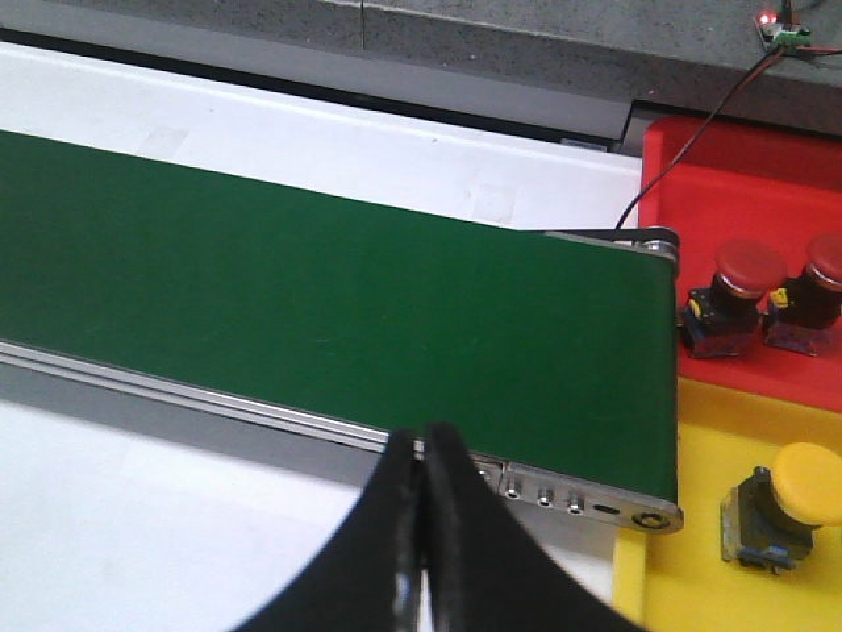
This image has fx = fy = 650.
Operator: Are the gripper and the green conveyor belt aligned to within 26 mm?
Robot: no
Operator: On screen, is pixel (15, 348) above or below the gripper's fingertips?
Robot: above
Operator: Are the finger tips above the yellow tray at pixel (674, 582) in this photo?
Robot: yes
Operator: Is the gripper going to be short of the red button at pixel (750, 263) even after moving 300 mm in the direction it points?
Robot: no
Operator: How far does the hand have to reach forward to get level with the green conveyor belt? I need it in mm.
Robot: around 222 mm
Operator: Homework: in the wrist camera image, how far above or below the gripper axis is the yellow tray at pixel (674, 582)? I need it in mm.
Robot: down by 176 mm
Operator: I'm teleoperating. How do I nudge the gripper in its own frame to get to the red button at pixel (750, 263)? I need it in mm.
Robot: right by 180 mm, then down by 37 mm, then forward by 249 mm
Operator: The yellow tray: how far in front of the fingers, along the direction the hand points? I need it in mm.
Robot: around 161 mm
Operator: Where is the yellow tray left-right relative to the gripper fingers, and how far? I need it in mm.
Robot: right by 125 mm
